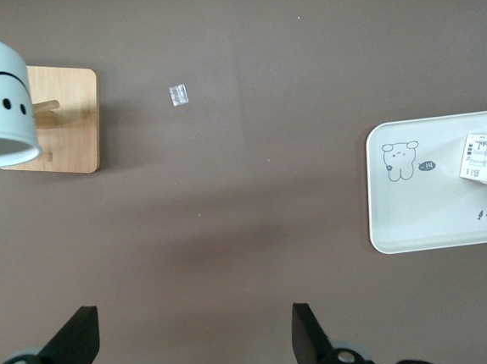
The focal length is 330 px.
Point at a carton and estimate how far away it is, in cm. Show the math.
Pixel: (474, 158)
Endpoints: (473, 134), (473, 179)
Apparent span = 179 - 134 = 45 px
Physical span ~ 7.3 cm
Distance from the camera = focal length * physical span / apparent span = 330 * 7.3 / 45 = 53.5 cm
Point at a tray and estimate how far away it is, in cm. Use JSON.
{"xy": [418, 201], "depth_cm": 54.4}
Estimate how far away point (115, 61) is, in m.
0.50
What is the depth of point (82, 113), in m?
0.50
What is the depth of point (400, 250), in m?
0.55
